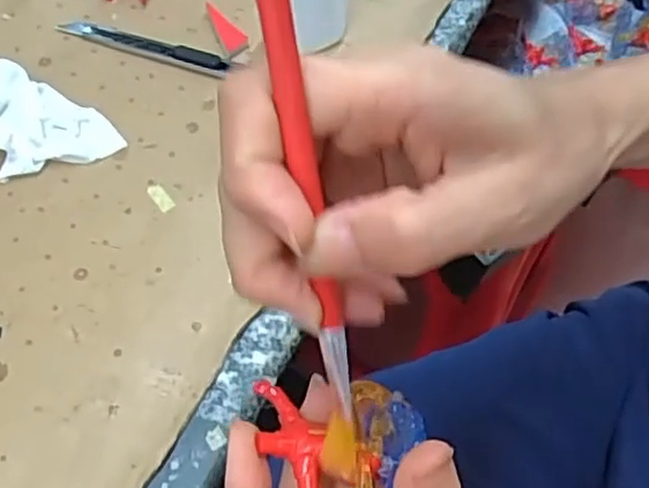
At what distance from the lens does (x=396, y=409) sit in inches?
9.32

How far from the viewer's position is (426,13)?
0.432 meters

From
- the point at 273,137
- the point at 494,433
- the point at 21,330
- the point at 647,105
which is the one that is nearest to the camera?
the point at 273,137

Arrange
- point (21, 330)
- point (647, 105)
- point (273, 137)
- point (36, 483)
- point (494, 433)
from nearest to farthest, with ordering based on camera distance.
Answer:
1. point (273, 137)
2. point (647, 105)
3. point (36, 483)
4. point (21, 330)
5. point (494, 433)

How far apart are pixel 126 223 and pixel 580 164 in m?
0.225

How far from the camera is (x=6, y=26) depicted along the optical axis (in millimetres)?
415

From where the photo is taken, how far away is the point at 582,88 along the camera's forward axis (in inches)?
8.62

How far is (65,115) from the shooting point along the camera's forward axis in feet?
1.224

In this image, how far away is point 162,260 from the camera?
0.340 m

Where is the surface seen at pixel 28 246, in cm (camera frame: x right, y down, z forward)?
(-14.6, 0.1, 34.2)

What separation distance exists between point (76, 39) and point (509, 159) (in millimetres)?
310

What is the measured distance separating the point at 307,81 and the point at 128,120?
23.8 cm

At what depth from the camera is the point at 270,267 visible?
182 millimetres

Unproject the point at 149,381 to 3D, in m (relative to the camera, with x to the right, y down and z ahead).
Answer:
(-0.078, 0.061, 0.311)

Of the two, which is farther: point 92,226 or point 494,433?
point 494,433

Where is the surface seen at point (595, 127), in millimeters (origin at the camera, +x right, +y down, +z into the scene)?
(77, -33, 210)

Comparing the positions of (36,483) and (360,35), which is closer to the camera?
(36,483)

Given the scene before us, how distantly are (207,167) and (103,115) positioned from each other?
6.6cm

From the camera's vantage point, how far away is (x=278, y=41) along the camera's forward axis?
0.162m

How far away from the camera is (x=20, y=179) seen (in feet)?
1.174

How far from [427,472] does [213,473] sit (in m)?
0.130

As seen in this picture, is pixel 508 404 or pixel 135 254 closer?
pixel 135 254
